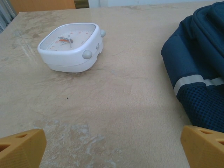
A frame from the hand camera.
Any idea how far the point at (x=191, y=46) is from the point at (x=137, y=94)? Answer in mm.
103 mm.
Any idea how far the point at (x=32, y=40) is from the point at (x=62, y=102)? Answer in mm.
185 mm.
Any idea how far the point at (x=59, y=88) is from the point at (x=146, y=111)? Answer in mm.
129 mm.
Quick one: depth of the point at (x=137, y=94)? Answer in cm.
19.2 cm.
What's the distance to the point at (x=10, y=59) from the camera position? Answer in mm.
253 mm.
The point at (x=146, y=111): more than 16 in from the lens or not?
Nope.
